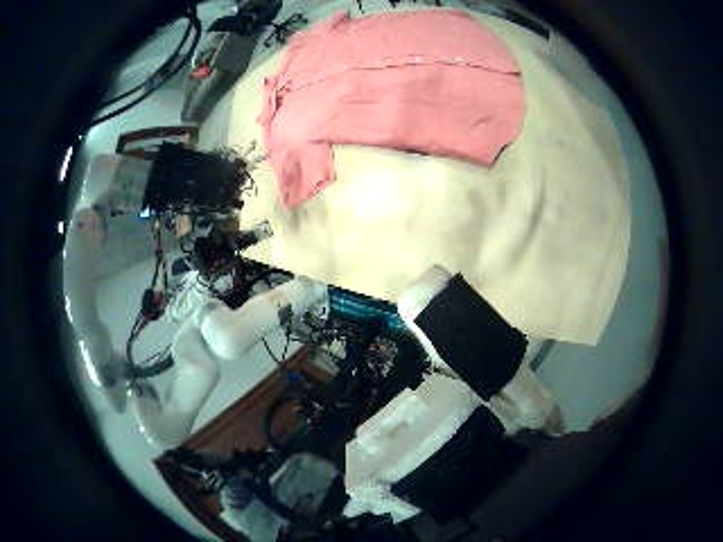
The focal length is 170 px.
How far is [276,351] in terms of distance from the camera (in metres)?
1.629

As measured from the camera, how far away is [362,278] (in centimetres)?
36.7

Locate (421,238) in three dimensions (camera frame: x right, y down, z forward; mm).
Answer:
(114, -49, 283)

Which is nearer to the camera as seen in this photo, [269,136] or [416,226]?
[416,226]

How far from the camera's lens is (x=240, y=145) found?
0.446 m

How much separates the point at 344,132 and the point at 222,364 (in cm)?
207.1

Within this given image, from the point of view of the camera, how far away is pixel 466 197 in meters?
0.227

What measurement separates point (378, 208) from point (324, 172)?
139 millimetres

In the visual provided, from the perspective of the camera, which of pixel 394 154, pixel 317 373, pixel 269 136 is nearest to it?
pixel 394 154

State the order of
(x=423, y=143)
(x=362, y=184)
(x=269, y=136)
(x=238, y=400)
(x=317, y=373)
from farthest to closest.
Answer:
(x=317, y=373), (x=238, y=400), (x=269, y=136), (x=362, y=184), (x=423, y=143)

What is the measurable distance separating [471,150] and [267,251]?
569 mm

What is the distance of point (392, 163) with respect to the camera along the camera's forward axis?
0.872 ft

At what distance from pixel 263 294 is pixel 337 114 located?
0.429 metres

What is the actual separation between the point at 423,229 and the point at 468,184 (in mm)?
106

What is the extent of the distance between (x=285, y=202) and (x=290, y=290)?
8.89 inches

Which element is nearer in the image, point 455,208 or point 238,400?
point 455,208

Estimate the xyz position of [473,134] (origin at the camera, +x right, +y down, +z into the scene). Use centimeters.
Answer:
(17.8, -20.0, 18.0)

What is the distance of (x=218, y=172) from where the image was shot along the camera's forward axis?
183 millimetres

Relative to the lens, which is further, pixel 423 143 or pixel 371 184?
pixel 371 184

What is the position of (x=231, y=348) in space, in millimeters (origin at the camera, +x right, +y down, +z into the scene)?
(-237, 157, 259)

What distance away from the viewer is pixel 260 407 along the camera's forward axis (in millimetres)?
1067

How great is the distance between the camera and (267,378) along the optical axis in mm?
1313

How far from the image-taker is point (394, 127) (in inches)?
9.27
